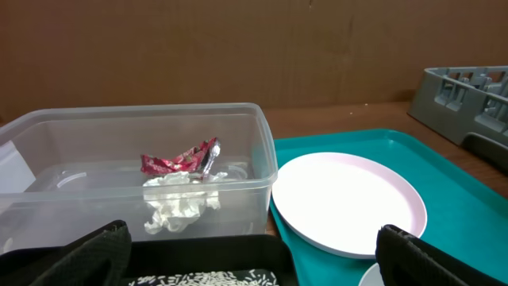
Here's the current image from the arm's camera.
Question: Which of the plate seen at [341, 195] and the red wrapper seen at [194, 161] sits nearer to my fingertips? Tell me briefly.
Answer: Looks like the red wrapper.

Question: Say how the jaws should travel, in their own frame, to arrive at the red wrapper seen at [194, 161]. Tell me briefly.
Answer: Shift 7.5 cm left, 9.0 cm down and 20.9 cm forward.

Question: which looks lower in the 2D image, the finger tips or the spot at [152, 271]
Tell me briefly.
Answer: The spot at [152, 271] is lower in the 2D image.

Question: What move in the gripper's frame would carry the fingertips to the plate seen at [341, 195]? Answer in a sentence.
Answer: Move the gripper 11.7 cm right, 14.2 cm down and 20.9 cm forward.

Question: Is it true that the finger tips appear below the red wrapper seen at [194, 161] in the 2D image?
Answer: Yes.

